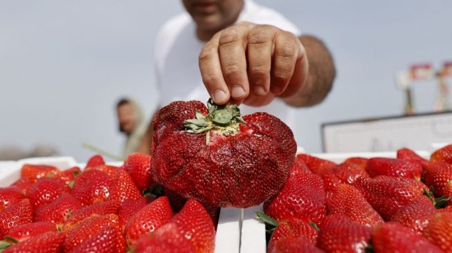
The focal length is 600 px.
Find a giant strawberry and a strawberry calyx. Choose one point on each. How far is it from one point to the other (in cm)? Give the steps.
Giant strawberry: pixel (220, 153), depth ≈ 49.8 cm
Strawberry calyx: pixel (215, 120), depth ≈ 51.5 cm
Offset across the image ≈ 2.8 cm
Depth offset = 51.5 − 49.8 = 1.7 cm
Straight-line distance = √(offset across the image² + depth offset²) = √(2.8² + 1.7²) = 3.3 cm
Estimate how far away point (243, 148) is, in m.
0.50
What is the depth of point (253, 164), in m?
0.50
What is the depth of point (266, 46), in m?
0.58
